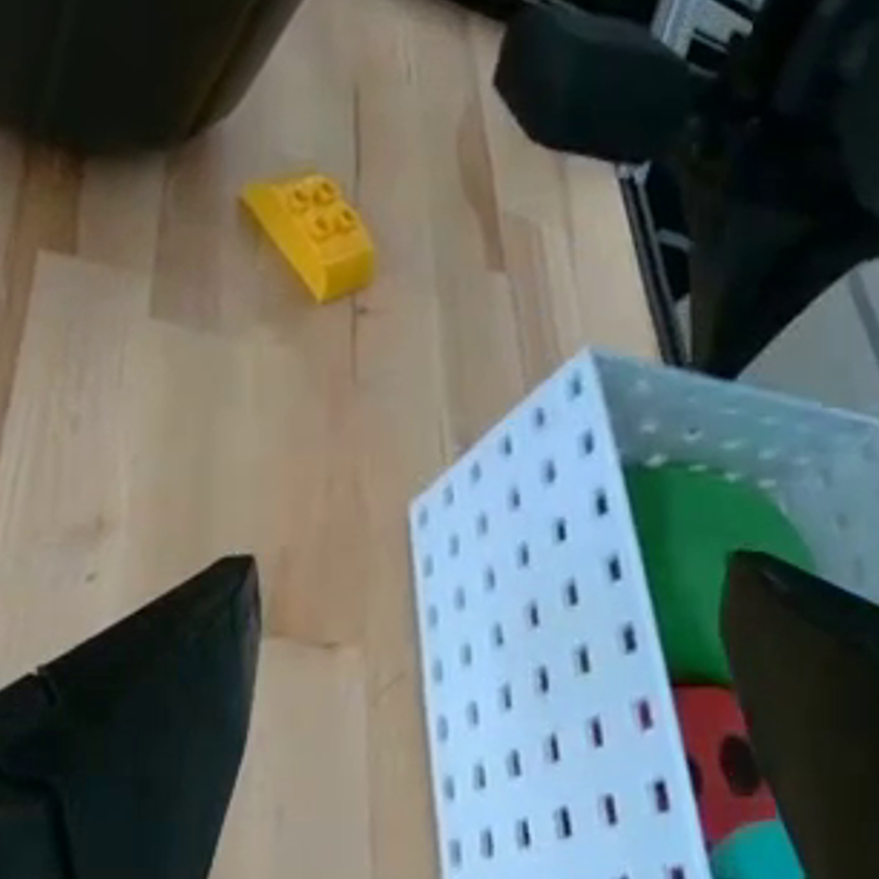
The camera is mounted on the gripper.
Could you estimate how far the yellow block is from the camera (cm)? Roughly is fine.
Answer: 40
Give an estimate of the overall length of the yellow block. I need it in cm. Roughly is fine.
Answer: 6
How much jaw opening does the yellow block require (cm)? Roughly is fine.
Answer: 4
